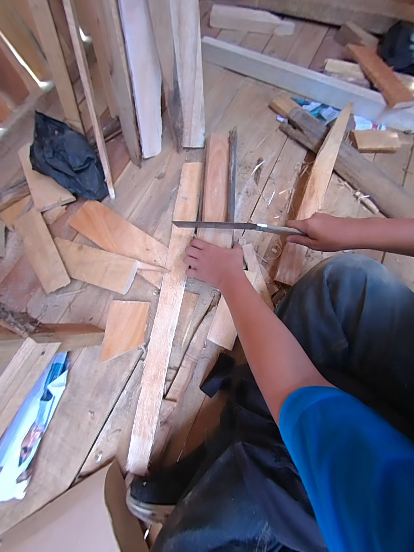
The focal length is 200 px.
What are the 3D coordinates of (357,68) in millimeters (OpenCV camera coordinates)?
(473, -652, 642)

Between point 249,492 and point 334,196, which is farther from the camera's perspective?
point 334,196

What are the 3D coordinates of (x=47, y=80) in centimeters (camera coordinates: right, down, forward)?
(-53.7, -65.6, 68.7)

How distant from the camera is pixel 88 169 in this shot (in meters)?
0.537

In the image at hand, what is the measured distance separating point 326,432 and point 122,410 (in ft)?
1.339

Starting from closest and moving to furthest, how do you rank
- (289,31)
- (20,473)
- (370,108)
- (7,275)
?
(20,473), (7,275), (370,108), (289,31)

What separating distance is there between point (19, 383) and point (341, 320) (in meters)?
0.451

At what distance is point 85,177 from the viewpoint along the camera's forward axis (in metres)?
0.542

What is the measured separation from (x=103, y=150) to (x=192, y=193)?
24.3cm

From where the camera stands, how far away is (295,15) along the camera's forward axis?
2.576 feet

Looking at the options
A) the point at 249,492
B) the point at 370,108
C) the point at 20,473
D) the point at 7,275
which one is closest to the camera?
the point at 249,492

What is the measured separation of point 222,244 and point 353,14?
0.998m

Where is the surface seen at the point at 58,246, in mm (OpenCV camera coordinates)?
(-371, -73, 511)

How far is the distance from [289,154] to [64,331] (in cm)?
71.3

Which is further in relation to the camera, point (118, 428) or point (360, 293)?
point (118, 428)

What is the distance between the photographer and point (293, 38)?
757 millimetres

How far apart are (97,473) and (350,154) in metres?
0.936

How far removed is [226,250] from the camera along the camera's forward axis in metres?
0.422

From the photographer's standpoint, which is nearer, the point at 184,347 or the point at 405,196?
the point at 184,347

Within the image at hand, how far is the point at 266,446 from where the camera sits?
0.878ft

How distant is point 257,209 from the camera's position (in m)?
0.553

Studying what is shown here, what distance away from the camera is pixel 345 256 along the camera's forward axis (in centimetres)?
31.4

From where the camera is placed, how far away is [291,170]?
1.933ft
